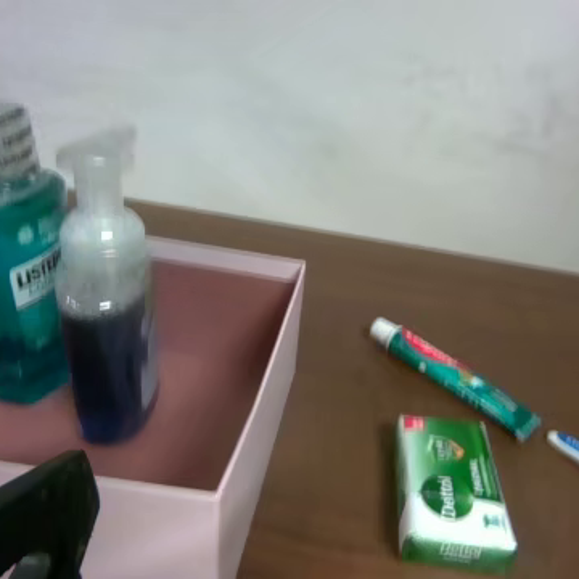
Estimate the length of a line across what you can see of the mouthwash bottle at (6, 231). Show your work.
Real size ≈ 17.4 cm
Edges: (6, 103), (8, 401)
Apparent size = √((8 - 6)² + (401 - 103)²) = 298 px
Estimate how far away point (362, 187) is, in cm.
60.4
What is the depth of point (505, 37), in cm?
51.4
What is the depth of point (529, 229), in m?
0.605
